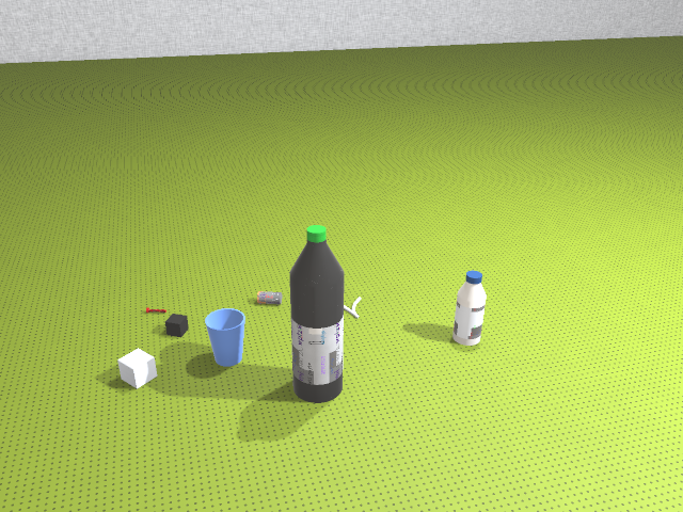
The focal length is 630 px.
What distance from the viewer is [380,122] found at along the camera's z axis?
8.630 feet

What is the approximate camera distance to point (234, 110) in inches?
109.11

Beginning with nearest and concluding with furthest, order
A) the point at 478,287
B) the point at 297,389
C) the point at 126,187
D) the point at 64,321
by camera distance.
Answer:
the point at 297,389, the point at 478,287, the point at 64,321, the point at 126,187

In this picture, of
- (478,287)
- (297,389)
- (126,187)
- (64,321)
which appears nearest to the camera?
(297,389)

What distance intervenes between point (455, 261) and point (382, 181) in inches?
22.01

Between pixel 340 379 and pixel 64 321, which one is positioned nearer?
pixel 340 379

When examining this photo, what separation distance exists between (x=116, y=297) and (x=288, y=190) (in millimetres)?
717

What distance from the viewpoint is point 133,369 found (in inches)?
42.80

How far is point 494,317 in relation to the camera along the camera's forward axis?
1.324m

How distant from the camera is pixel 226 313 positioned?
117.9 cm

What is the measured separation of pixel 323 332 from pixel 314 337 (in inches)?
0.72

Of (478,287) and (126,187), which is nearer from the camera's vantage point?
(478,287)

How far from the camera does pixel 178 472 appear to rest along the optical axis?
94.1cm

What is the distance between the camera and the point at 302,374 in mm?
1061

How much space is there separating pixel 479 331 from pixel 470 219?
602 millimetres

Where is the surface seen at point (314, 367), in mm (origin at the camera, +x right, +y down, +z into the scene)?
(-45, 186, 1045)

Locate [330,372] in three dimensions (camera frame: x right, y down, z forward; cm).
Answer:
(-1.9, 19.7, 105.7)

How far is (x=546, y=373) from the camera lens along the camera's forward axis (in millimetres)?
1158

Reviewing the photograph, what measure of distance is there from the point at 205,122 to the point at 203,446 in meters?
1.861

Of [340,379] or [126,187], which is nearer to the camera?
[340,379]

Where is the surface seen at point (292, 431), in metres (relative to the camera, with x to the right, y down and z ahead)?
(-0.079, 0.286, 1.019)

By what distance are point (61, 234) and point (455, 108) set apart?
6.019ft

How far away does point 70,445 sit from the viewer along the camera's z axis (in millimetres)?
987
